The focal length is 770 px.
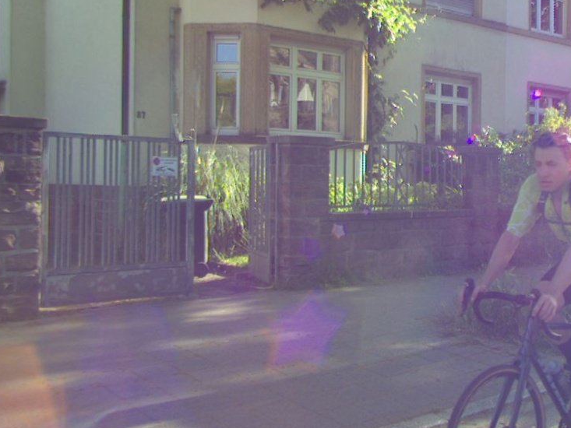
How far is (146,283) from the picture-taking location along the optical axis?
849 centimetres

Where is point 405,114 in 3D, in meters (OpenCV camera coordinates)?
(2.73, -2.17, 17.19)

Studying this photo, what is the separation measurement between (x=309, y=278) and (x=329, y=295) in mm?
753

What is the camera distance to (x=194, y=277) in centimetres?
881

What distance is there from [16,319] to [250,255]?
368cm

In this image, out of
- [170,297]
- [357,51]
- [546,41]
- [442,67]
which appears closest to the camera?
[170,297]

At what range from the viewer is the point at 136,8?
44.2 ft

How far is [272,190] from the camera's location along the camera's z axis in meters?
9.47

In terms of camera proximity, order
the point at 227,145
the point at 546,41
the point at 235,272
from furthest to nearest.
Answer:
the point at 546,41
the point at 227,145
the point at 235,272

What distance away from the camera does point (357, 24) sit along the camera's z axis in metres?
14.6

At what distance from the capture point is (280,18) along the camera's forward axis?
1368cm

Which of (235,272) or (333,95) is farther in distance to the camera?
(333,95)

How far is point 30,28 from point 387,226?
398 inches

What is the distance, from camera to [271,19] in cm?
1354

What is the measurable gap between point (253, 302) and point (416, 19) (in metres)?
10.9

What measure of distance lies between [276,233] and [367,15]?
20.9ft

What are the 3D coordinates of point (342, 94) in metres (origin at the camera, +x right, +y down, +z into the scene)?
(1.12, -2.22, 14.77)

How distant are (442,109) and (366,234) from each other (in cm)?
1162

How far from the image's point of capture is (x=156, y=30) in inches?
539

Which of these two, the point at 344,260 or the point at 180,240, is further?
the point at 344,260

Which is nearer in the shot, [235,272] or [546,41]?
[235,272]

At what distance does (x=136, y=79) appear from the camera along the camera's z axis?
44.3 feet

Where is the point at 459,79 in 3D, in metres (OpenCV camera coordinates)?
(4.26, -3.17, 18.45)
